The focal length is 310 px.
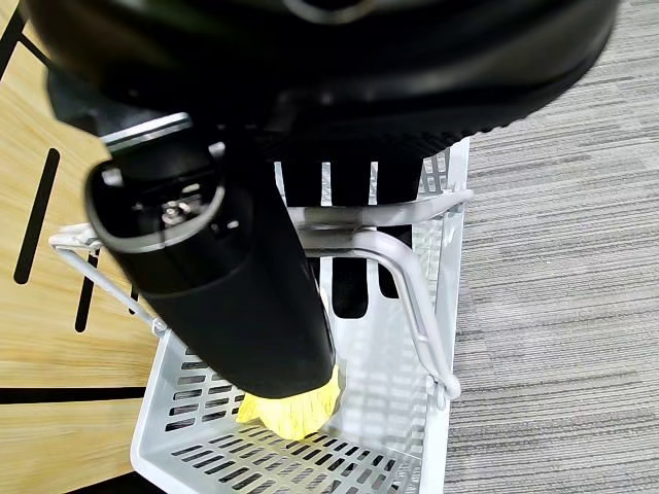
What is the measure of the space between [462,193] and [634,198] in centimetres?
72.2

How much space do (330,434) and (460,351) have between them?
331 mm

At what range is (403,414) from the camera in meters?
0.355

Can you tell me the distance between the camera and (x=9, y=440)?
0.314m

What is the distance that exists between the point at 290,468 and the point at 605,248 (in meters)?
0.682

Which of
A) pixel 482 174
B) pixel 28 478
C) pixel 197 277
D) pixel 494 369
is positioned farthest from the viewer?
pixel 482 174

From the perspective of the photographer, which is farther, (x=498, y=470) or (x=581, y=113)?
(x=581, y=113)

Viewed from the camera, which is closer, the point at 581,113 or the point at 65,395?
the point at 65,395

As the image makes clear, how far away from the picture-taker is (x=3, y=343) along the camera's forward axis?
32.8cm

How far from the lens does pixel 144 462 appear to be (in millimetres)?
275

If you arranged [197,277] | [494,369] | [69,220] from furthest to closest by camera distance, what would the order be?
[494,369], [69,220], [197,277]

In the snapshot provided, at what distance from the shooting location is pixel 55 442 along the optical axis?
0.358 metres

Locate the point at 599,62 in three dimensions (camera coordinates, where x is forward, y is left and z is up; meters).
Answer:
(0.763, -0.678, 0.488)

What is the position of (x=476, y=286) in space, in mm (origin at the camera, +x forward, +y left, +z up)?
(612, -291, -57)

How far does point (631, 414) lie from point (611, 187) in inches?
17.13

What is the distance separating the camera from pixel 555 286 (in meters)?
0.586

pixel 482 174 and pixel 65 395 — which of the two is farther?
pixel 482 174

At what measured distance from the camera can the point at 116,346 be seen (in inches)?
18.55

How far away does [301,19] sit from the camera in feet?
0.126

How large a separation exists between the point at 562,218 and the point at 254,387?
748 millimetres

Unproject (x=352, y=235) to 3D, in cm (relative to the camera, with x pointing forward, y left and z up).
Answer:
(8.7, -0.7, 0.6)

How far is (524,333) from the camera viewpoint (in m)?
0.564

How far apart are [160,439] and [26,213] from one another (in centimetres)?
32.3
